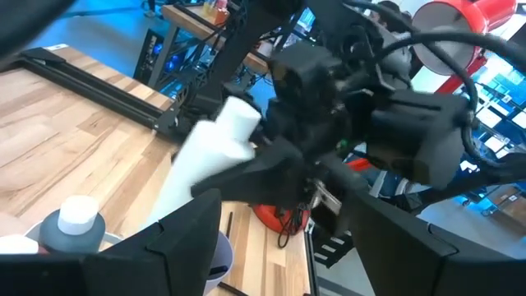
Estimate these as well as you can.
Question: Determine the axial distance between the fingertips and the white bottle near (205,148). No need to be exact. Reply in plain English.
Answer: To be level with the white bottle near (205,148), the gripper must still advance 3 inches.

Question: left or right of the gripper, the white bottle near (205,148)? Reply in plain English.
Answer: To center on the white bottle near (205,148), the arm must translate left.

